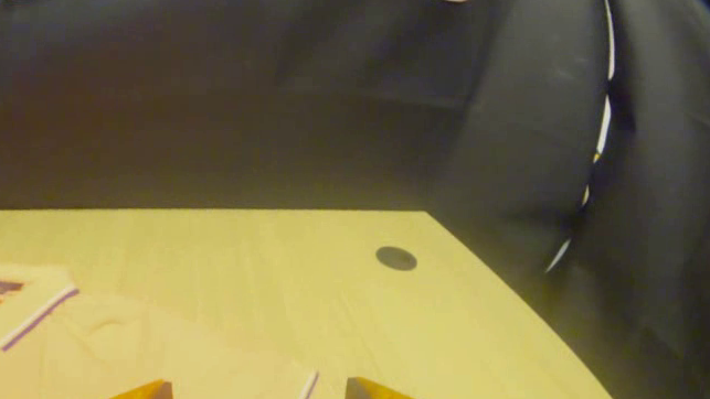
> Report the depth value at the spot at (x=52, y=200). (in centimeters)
34.7 centimeters.
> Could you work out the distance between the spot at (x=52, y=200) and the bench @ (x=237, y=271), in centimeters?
29.7 centimeters.
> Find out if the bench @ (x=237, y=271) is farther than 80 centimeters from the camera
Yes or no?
No.
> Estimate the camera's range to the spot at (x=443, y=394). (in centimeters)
23.4 centimeters.
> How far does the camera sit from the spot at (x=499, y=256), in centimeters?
60.2 centimeters.
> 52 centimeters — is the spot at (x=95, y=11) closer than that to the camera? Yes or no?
Yes.
